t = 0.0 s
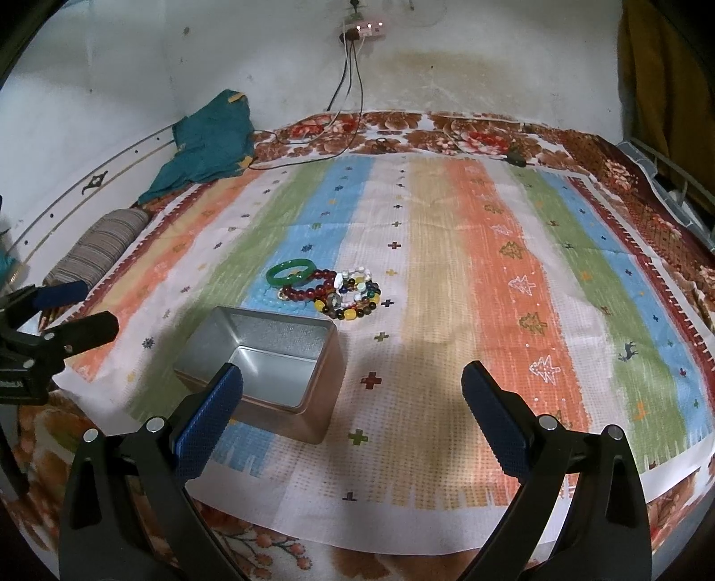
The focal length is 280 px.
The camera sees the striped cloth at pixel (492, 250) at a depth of 38 cm.
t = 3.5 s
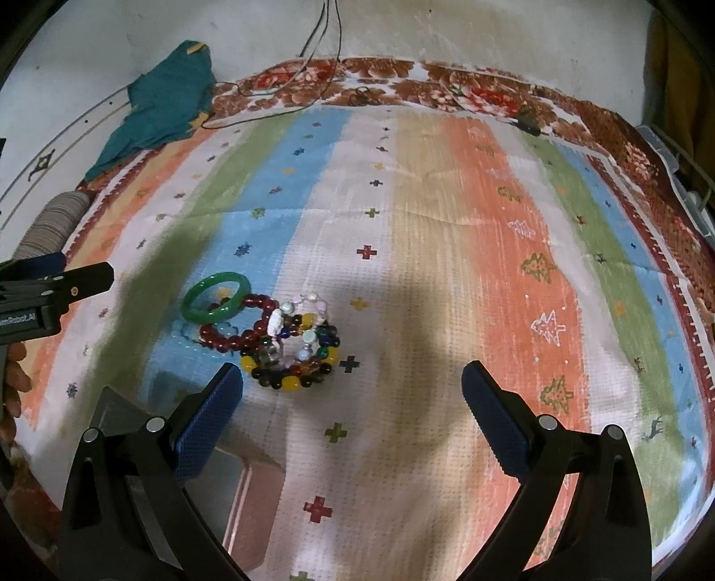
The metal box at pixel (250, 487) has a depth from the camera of 11 cm.
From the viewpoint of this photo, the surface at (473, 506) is 14 cm away.
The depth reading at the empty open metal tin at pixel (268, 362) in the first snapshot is 29 cm.
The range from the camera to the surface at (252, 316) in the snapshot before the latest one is 26 cm.
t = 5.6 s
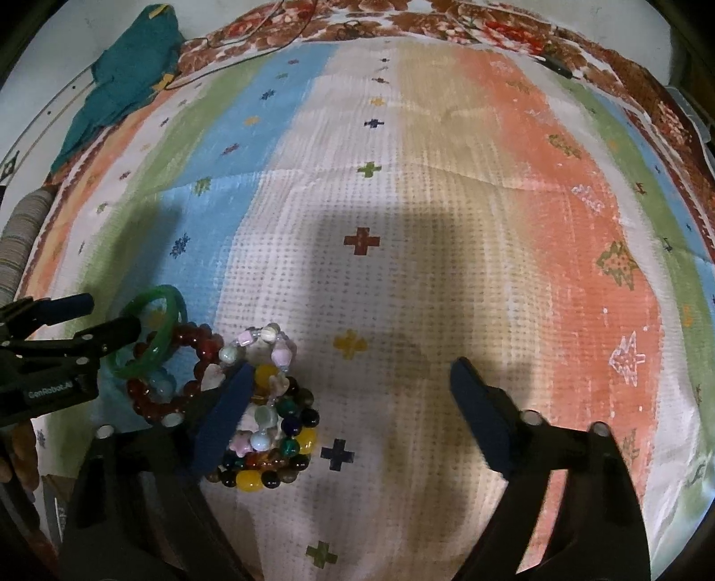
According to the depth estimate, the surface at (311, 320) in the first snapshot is 24 cm from the camera.
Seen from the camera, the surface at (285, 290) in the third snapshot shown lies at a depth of 15 cm.
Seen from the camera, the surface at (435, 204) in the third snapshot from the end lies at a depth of 50 cm.
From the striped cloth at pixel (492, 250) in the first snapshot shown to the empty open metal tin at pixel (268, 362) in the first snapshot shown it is 35 cm.
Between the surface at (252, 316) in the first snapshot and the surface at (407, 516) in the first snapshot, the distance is 23 cm.
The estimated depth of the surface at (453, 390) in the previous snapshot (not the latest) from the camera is 19 cm.
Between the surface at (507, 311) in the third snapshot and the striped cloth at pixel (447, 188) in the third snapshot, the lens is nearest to the surface at (507, 311) in the third snapshot.
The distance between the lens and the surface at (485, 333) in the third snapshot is 13 cm.
